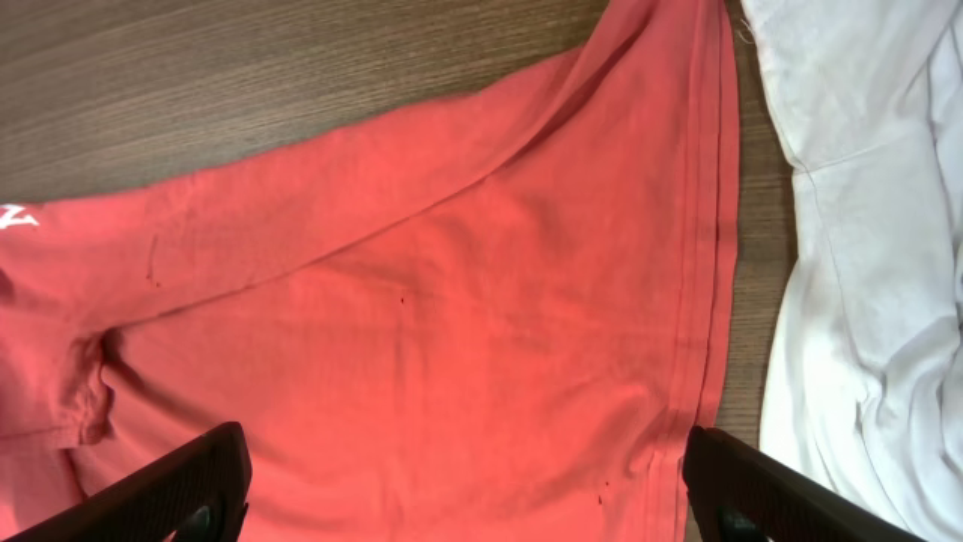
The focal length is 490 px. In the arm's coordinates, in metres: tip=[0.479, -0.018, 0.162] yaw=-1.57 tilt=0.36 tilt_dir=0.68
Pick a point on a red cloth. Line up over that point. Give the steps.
Red cloth: at (423, 292)
Going straight down, the gripper lands at: (553, 288)
Error right in the picture ≈ -0.074 m
Error up in the picture ≈ -0.006 m
Picture right, in the arm's axes = (cos(yaw), sin(yaw)) = (cos(-1.57), sin(-1.57)) = (0.001, -1.000)
Picture up, in the arm's axes = (-sin(yaw), cos(yaw)) = (1.000, 0.001)
Move = error right × picture right + error up × picture up = -0.074 × (0.001, -1.000) + (-0.006) × (1.000, 0.001) = (-0.006, 0.074) m
New position = tip + move = (0.479, -0.018) + (-0.006, 0.074) = (0.473, 0.056) m
Length of the move = √((-0.006)² + 0.074²) = 0.074 m
Lined up before moving (within 0.02 m)? 0.074 ≥ 0.02, so no
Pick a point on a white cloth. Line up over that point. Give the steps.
White cloth: at (861, 57)
Going straight down, the gripper lands at: (553, 288)
Error right in the picture ≈ 0.124 m
Error up in the picture ≈ 0.106 m
Picture right, in the arm's axes = (cos(yaw), sin(yaw)) = (cos(-1.57), sin(-1.57)) = (0.001, -1.000)
Picture up, in the arm's axes = (-sin(yaw), cos(yaw)) = (1.000, 0.001)
Move = error right × picture right + error up × picture up = 0.124 × (0.001, -1.000) + 0.106 × (1.000, 0.001) = (0.106, -0.124) m
New position = tip + move = (0.479, -0.018) + (0.106, -0.124) = (0.585, -0.142) m
Length of the move = √(0.106² + (-0.124)²) = 0.163 m
Lined up before moving (within 0.02 m)? 0.163 ≥ 0.02, so no
